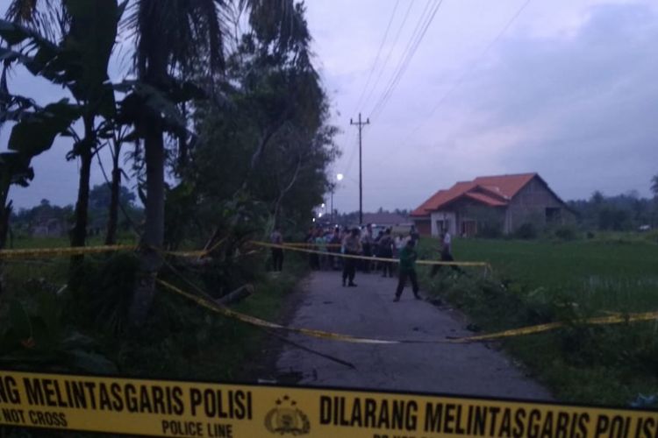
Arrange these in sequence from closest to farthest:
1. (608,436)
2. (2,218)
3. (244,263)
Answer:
(608,436) < (2,218) < (244,263)

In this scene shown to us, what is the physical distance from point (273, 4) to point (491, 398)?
8.14 m

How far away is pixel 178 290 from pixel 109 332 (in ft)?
4.51

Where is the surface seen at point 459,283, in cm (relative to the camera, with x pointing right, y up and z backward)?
(316, -156, -2198)

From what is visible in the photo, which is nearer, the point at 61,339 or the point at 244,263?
the point at 61,339

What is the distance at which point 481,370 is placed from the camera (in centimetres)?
1174

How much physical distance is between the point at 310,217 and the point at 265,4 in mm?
38805

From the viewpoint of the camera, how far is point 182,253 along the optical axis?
13344mm

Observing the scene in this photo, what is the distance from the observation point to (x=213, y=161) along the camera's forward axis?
22.2 metres

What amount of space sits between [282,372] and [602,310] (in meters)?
6.14

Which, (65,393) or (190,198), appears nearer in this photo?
(65,393)

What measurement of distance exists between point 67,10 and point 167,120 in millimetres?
1622

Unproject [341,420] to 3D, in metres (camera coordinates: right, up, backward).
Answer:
(0.07, -1.08, -4.85)

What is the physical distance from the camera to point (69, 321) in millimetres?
10844

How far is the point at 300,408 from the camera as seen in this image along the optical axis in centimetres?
487

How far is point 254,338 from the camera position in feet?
46.9

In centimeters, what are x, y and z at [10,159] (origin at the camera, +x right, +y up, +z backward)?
(-352, 66, -1004)

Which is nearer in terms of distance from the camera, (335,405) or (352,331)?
(335,405)

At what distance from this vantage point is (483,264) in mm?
23703

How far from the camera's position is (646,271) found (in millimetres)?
29656

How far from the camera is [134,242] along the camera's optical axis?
14.2m

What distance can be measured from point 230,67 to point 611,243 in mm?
50481

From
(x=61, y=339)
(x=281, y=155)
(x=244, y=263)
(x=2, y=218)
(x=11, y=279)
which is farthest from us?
(x=281, y=155)
